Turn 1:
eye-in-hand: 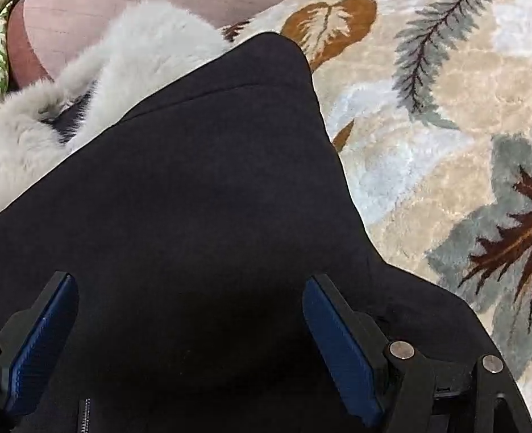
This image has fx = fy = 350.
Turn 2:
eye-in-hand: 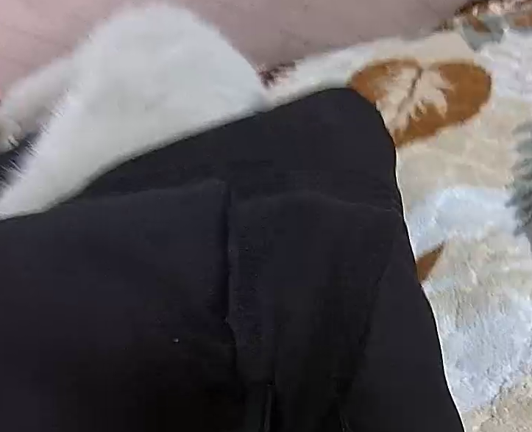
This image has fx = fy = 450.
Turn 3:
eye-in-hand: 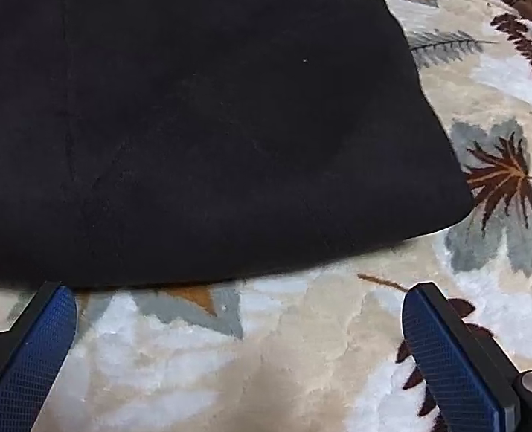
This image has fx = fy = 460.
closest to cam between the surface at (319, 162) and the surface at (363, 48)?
The surface at (319, 162).

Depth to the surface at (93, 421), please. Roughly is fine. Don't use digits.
Fifteen centimetres.

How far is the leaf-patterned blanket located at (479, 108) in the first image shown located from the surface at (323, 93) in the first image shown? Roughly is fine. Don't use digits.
Thirteen centimetres.

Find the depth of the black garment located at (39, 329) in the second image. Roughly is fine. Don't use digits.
Eleven centimetres.

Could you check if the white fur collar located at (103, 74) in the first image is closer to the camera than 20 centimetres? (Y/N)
N.

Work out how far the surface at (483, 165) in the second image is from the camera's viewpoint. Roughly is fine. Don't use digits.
Twenty-three centimetres.

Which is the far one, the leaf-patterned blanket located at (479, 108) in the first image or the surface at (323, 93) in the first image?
The surface at (323, 93) in the first image.

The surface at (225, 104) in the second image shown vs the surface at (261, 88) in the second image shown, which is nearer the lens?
The surface at (225, 104) in the second image shown.

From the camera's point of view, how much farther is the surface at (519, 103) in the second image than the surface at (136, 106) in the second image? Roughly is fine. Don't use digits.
Five centimetres.

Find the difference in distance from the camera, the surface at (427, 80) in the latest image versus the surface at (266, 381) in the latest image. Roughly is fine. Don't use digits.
Twenty centimetres.

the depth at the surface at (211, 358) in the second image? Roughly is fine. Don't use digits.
Eleven centimetres.

